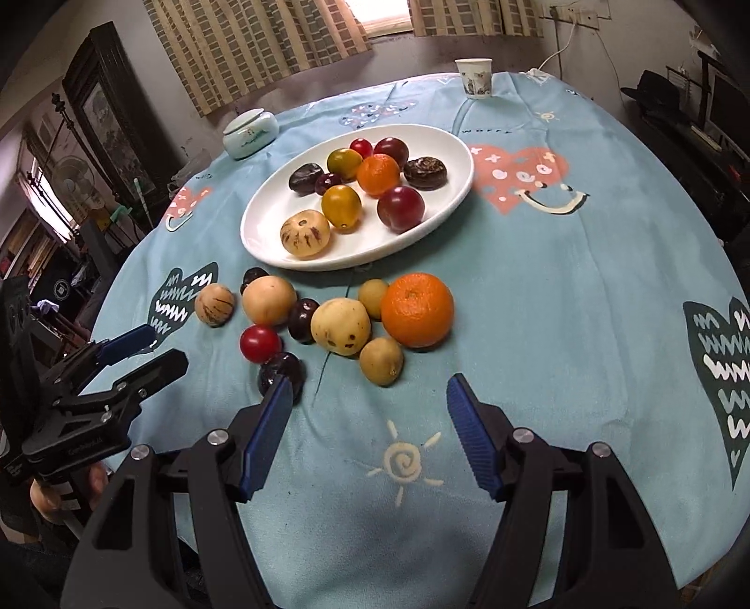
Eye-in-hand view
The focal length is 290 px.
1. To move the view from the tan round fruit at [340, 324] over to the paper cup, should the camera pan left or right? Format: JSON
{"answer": "right"}
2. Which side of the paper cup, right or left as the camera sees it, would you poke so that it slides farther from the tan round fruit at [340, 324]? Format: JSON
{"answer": "left"}
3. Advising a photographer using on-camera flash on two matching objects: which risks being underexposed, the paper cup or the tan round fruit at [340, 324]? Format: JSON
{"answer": "the paper cup"}
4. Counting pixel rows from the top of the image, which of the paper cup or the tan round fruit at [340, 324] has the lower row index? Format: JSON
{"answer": "the paper cup"}
